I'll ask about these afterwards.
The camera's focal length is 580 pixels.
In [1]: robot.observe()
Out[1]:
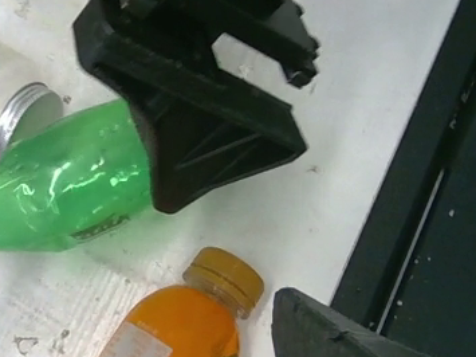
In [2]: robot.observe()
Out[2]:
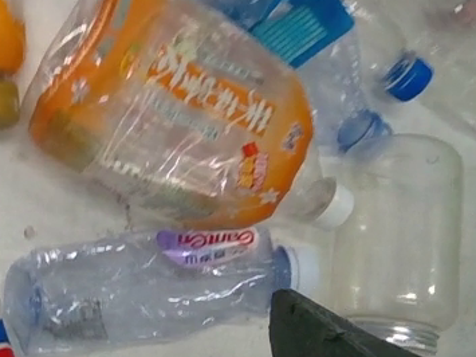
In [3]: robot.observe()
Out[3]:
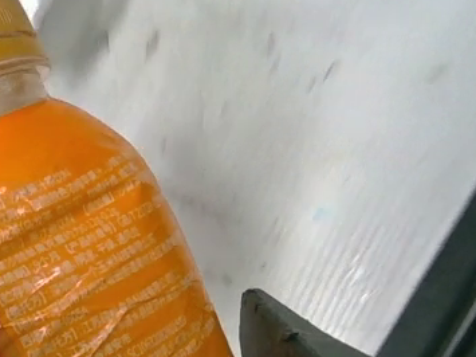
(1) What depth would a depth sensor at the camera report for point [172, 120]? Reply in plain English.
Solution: The camera is 276 millimetres from point [172, 120].
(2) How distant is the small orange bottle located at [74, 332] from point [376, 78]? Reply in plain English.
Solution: It comes to 214 millimetres.
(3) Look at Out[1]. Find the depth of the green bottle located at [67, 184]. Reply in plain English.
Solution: Approximately 260 millimetres.
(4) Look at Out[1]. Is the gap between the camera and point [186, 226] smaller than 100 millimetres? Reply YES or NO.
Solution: NO.
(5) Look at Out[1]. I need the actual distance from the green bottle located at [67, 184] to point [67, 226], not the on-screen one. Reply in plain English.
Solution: ~20 millimetres
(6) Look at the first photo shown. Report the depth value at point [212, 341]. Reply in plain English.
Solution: 272 millimetres or so.
